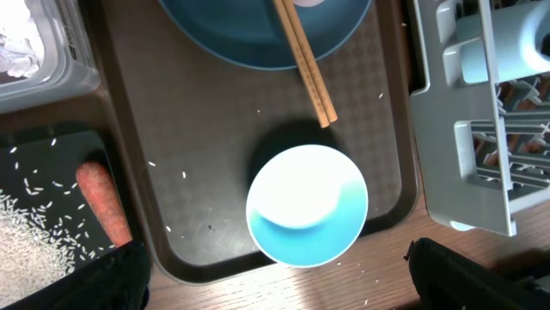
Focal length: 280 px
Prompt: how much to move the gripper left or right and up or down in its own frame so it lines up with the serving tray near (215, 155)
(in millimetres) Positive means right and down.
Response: (-63, 55)

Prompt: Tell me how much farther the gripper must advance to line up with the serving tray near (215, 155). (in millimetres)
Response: 188

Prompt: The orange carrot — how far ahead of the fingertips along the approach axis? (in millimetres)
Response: 135

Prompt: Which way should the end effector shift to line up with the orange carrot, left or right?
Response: left

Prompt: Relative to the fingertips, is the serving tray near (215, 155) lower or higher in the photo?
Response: higher

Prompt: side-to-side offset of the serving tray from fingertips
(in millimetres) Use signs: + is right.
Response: -63

